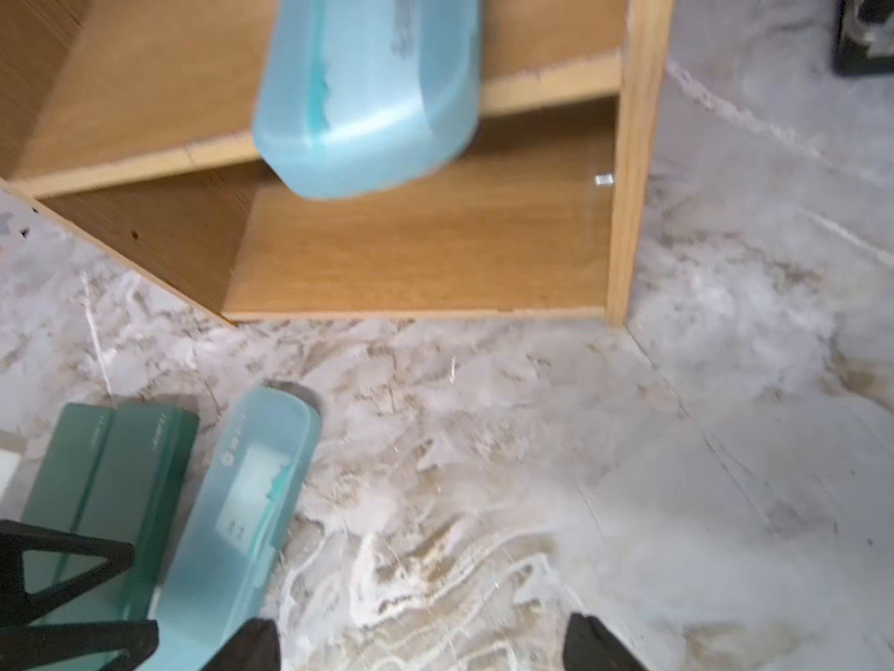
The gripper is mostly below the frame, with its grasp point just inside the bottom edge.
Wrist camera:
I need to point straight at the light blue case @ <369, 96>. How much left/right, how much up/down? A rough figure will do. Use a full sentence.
The horizontal and vertical correction to target the light blue case @ <369, 96> is 2 cm to the left and 10 cm up.
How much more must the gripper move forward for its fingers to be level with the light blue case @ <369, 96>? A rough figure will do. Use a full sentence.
The approach-axis offset between the TCP and the light blue case @ <369, 96> is 9 cm.
